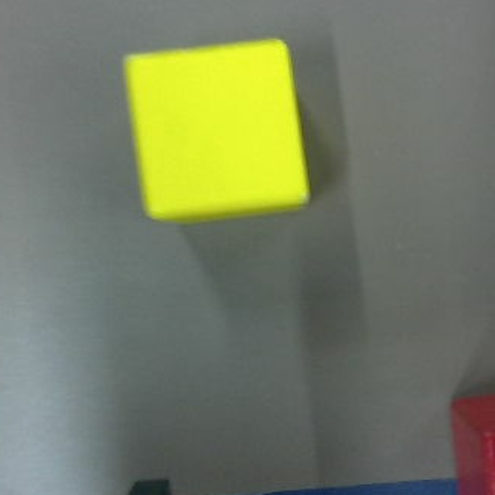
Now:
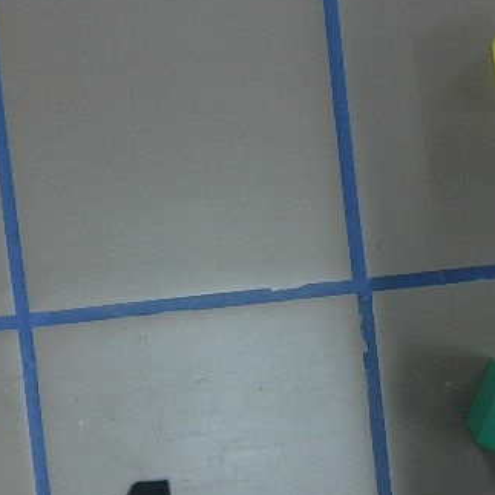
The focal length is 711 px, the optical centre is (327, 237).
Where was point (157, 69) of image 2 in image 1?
out of view
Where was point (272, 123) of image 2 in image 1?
out of view
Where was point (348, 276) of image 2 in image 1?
out of view
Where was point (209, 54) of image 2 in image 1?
out of view
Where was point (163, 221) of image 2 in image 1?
out of view
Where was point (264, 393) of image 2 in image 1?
out of view
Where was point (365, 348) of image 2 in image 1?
out of view
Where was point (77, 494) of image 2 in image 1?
out of view
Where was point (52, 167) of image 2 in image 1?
out of view
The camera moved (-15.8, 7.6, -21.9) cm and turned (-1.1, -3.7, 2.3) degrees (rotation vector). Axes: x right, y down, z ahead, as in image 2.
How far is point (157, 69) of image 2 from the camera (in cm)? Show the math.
Same point in image 1: out of view, so can't triangulate
Depth by eye ≈ 48.8 cm
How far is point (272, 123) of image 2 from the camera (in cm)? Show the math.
Same point in image 1: out of view, so can't triangulate
Depth by eye ≈ 48.7 cm
